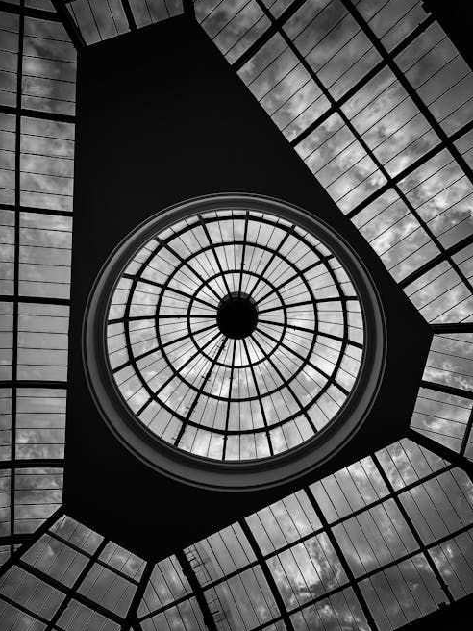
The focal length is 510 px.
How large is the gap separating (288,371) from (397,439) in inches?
205

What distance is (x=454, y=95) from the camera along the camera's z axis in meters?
15.1

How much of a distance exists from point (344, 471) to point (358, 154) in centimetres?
1240

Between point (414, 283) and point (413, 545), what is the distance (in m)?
10.6

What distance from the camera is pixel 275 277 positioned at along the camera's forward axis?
21480 mm

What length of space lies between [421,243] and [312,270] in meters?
4.80

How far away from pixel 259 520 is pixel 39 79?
18.1 metres

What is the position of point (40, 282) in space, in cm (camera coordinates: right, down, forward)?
(-697, -118, 1814)

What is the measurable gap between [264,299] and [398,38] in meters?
10.5

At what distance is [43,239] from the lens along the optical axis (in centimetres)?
1765

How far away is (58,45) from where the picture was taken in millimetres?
14994

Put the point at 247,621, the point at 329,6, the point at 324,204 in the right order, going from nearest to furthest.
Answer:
the point at 329,6 < the point at 324,204 < the point at 247,621

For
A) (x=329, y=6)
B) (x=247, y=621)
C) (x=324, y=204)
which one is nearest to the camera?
(x=329, y=6)

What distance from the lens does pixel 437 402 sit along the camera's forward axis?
19504mm

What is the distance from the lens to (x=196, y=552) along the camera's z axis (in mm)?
21279

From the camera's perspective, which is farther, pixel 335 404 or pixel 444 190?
pixel 335 404

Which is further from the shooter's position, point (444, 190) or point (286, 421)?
point (286, 421)

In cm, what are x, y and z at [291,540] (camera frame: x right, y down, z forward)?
(232, 943, 2136)

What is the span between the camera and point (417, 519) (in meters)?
20.5

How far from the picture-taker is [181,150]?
55.7ft

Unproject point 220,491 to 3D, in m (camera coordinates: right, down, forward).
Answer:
(-0.63, 6.95, 20.15)

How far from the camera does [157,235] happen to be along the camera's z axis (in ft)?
61.8
